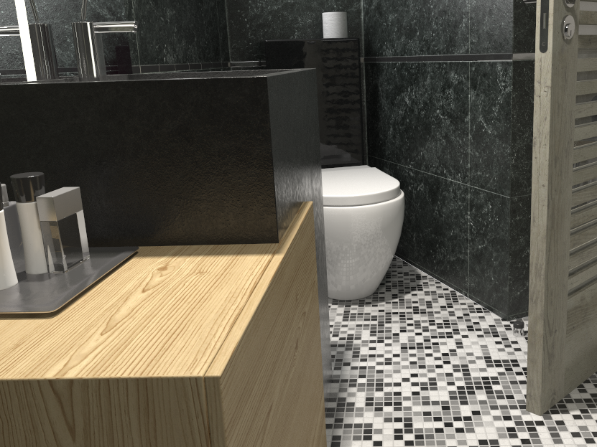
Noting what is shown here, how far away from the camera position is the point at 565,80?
1642 millimetres

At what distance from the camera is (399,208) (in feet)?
8.64

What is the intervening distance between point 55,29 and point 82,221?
490 centimetres

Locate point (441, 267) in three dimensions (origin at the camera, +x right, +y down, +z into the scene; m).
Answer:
(0.69, 0.21, 2.98)

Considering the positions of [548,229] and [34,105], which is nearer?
[34,105]

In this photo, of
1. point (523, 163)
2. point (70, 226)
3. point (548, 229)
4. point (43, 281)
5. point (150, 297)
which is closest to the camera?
point (150, 297)

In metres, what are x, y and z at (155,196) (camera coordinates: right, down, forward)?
(-0.27, -0.05, 1.26)

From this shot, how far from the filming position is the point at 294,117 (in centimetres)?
149

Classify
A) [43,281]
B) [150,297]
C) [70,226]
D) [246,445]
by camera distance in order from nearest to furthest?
[246,445], [150,297], [43,281], [70,226]

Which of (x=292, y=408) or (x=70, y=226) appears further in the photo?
(x=70, y=226)

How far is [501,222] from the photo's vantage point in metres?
2.46

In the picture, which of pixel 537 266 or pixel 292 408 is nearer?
pixel 292 408

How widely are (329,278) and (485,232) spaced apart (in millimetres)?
703

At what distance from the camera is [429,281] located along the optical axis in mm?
3025

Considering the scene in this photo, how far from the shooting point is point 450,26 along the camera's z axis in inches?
103

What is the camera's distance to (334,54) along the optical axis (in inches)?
126

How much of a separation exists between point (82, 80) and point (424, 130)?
175 cm

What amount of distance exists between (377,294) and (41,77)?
1824 mm

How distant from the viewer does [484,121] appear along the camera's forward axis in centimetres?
247

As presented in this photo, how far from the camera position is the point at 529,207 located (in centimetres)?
242

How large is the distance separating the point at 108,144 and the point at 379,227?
1521 mm

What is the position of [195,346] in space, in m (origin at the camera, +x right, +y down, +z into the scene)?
(-0.13, 0.16, 0.83)

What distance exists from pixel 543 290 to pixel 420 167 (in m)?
1.37
